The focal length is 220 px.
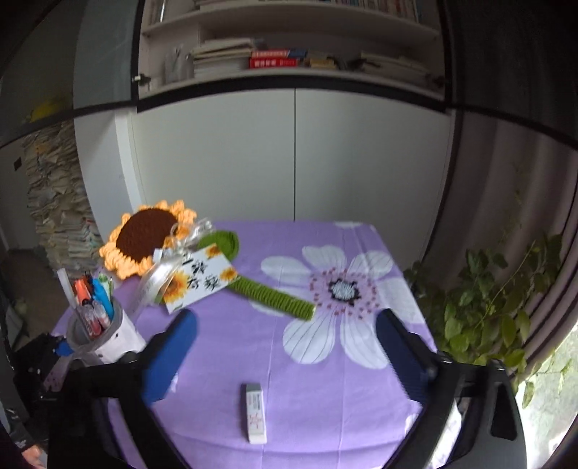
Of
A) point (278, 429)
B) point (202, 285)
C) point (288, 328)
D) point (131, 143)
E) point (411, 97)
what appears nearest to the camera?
point (278, 429)

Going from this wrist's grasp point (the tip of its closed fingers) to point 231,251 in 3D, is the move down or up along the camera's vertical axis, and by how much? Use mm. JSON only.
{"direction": "up", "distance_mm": 29}

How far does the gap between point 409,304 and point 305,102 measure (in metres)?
0.54

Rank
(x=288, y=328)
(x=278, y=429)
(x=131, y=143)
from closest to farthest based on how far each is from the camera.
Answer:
(x=278, y=429) → (x=288, y=328) → (x=131, y=143)

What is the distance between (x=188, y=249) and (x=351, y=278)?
25.8cm

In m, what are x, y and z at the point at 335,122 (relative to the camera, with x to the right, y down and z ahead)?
(0.133, -0.344, 0.540)

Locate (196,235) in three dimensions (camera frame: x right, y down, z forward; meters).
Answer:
(-0.151, -0.018, 0.350)

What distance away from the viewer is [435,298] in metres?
0.49

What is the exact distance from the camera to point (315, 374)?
0.21 metres

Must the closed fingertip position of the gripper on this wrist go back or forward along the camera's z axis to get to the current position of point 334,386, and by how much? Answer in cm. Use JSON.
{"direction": "forward", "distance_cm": 6.3}

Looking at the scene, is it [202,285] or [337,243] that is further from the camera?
[337,243]

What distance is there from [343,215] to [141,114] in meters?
0.74

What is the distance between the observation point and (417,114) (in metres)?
0.50

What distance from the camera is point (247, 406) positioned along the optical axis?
171 millimetres

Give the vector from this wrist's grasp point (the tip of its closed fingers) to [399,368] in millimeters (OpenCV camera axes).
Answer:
(45, 13, -56)

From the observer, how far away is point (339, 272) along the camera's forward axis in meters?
0.34

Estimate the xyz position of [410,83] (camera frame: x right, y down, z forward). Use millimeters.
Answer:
(435, -577, 534)

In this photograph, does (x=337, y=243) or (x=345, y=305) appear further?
(x=337, y=243)

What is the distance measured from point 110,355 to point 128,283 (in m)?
0.22

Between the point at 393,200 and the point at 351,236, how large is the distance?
1.145 feet

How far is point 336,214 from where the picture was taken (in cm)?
70.1

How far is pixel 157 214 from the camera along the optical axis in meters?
0.35

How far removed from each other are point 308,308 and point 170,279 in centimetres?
18.6

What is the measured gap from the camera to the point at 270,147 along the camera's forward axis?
1.903 feet

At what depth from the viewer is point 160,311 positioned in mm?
267

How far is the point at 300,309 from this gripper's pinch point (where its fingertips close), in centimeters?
14.3

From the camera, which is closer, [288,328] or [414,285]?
[288,328]
